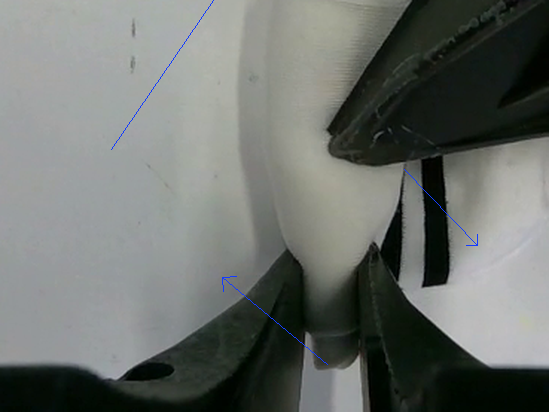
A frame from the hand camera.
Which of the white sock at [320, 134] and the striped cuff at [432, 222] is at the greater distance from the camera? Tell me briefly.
Probably the striped cuff.

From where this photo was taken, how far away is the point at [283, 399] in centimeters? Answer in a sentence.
It's about 10.3 cm away.

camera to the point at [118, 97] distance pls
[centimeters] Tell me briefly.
About 13.9 cm from the camera.

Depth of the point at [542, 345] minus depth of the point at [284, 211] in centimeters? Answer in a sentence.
That's about 4.8 cm.

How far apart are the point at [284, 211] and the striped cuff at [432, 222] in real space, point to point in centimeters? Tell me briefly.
About 4.9 cm.

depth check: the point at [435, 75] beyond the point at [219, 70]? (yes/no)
No

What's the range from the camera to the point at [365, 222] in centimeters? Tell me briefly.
Somewhere near 12.6 cm.

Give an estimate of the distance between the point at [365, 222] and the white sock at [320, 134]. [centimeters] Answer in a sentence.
The distance is about 2.2 cm.

